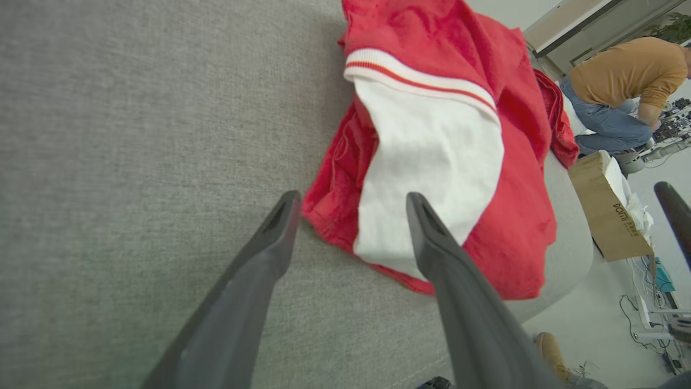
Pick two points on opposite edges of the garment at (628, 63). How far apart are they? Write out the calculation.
Physical size ≈ 30.3 cm
Opposite edges: (628, 98), (629, 41)
Size in pixels = sqrt((629 - 628)^2 + (98 - 41)^2) = 57 px
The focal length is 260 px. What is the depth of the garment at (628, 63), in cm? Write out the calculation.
Depth = focal length * physical size / size in pixels = 260 * 30.3 / 57 = 138.2 cm
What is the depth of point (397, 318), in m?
0.148
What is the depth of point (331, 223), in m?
0.126
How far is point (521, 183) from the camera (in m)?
0.166
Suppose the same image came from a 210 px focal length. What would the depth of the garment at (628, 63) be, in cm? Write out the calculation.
Depth = focal length * physical size / size in pixels = 210 * 30.3 / 57 = 111.6 cm
